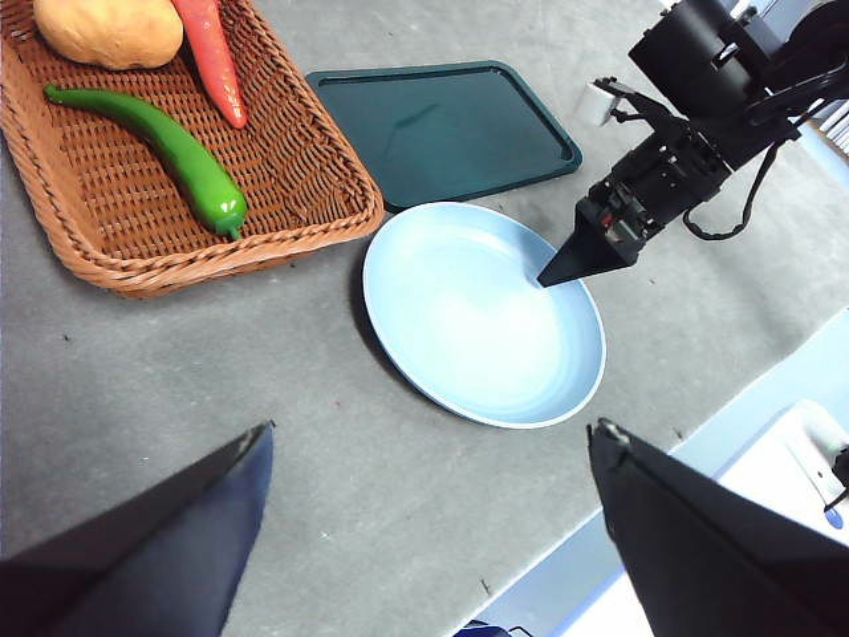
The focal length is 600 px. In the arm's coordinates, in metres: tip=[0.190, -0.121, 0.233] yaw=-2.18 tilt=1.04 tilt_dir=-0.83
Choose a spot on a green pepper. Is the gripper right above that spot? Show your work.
Green pepper: at (216, 199)
Where the gripper would land: (276, 629)
Error right in the image ≈ -0.080 m
Error up in the image ≈ 0.230 m
Image right, in the arm's axes = (cos(yaw), sin(yaw)) = (cos(-2.18), sin(-2.18)) = (-0.572, -0.820)
Image up, in the arm's axes = (-sin(yaw), cos(yaw)) = (0.820, -0.572)
Move = error right × image right + error up × image up = -0.080 × (-0.572, -0.820) + 0.230 × (0.820, -0.572) = (0.234, -0.066) m
Target = tip + move = (0.190, -0.121) + (0.234, -0.066) = (0.424, -0.187) m
Distance to move = √(0.234² + (-0.066)²) = 0.243 m
Lined up (within 0.02 m)? 0.243 ≥ 0.02, so no
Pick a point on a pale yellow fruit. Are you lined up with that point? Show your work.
Pale yellow fruit: at (113, 33)
Where the gripper would land: (276, 629)
Error right in the image ≈ -0.170 m
Error up in the image ≈ 0.338 m
Image right, in the arm's axes = (cos(yaw), sin(yaw)) = (cos(-2.18), sin(-2.18)) = (-0.572, -0.820)
Image up, in the arm's axes = (-sin(yaw), cos(yaw)) = (0.820, -0.572)
Move = error right × image right + error up × image up = -0.170 × (-0.572, -0.820) + 0.338 × (0.820, -0.572) = (0.374, -0.054) m
Target = tip + move = (0.190, -0.121) + (0.374, -0.054) = (0.564, -0.175) m
Distance to move = √(0.374² + (-0.054)²) = 0.378 m
Lined up (within 0.02 m)? 0.378 ≥ 0.02, so no
